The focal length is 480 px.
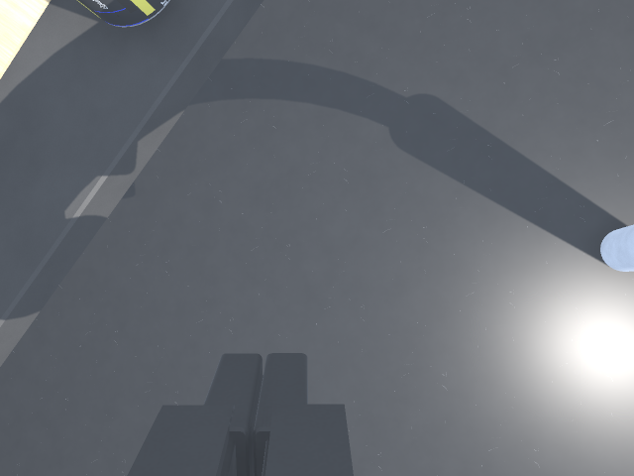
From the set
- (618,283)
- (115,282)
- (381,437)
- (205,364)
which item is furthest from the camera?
(115,282)

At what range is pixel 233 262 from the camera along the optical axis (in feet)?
4.008

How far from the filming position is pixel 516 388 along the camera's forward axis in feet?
3.398

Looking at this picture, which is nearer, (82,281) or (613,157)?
(613,157)

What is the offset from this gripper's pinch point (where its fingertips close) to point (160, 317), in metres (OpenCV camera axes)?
(-0.395, 0.173, 1.144)

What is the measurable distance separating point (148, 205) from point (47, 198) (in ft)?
3.404

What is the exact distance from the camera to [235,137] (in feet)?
4.106

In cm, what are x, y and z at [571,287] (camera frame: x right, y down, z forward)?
(54.2, 10.5, 102.7)

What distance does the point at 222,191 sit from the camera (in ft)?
4.090

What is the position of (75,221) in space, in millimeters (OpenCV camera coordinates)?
(-149, -10, 297)

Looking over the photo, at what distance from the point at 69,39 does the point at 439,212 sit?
3.004 ft

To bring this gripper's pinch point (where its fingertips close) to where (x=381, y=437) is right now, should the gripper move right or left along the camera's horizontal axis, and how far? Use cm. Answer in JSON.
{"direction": "right", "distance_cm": 16.0}

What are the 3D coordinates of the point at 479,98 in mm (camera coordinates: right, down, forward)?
(375, -320, 1109)

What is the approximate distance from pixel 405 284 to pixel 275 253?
1.067ft

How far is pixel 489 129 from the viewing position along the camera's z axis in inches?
43.21

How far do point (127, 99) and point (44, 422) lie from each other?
133.7 cm

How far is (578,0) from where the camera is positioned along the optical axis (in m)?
1.076

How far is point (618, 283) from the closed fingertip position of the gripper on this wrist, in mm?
1102

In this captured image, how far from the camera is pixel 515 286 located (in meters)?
1.054

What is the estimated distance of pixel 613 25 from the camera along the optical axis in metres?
1.053

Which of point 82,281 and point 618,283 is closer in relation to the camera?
point 618,283

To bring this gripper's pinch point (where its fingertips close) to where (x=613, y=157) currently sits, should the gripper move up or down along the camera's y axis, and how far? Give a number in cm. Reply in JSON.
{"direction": "up", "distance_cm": 20.8}

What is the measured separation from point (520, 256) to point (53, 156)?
38.43 inches

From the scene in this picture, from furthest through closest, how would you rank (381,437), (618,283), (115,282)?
1. (115,282)
2. (381,437)
3. (618,283)

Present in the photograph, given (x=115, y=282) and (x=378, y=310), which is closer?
(x=378, y=310)

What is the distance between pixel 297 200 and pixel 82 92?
898 millimetres

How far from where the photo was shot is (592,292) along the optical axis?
3.335 feet
